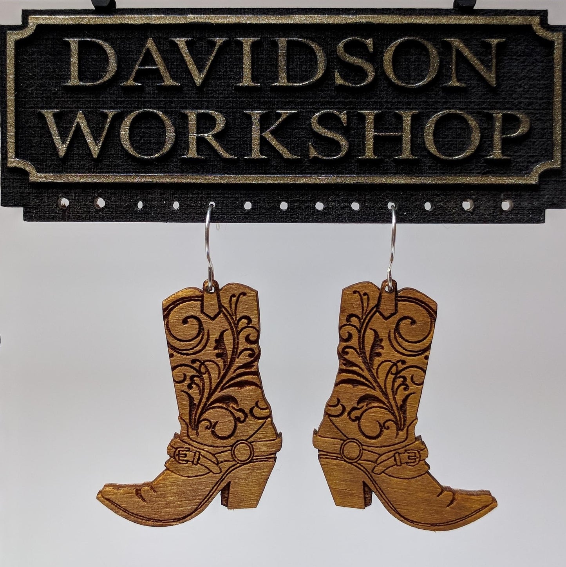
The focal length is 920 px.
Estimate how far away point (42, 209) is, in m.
0.21
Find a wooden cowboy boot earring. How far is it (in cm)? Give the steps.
Location: (387, 409)
Opposite edges: (392, 207), (405, 522)
Span in the image = √((405 - 392)² + (522 - 207)²) = 315 px
Actual span ≈ 6.8 cm
Depth = focal length × actual span / span in the image = 920 × 6.8 / 315 = 19.9 cm
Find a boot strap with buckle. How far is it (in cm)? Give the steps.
Location: (210, 461)
Opposite edges: (165, 464), (280, 448)
Span in the image = √((280 - 165)² + (464 - 448)²) = 116 px
Actual span ≈ 2.5 cm
Depth = focal length × actual span / span in the image = 920 × 2.5 / 116 = 19.8 cm
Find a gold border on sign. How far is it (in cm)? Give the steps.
Location: (284, 18)
Opposite edges: (10, 97), (561, 101)
Span in the image = √((561 - 10)² + (101 - 97)²) = 551 px
Actual span ≈ 12.3 cm
Depth = focal length × actual span / span in the image = 920 × 12.3 / 551 = 20.5 cm
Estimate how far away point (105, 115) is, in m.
0.21
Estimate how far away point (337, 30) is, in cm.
20.3
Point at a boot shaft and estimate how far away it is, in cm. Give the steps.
Location: (380, 364)
Opposite edges: (367, 444), (394, 281)
Span in the image = √((394 - 367)² + (444 - 281)²) = 165 px
Actual span ≈ 3.6 cm
Depth = focal length × actual span / span in the image = 920 × 3.6 / 165 = 20.1 cm
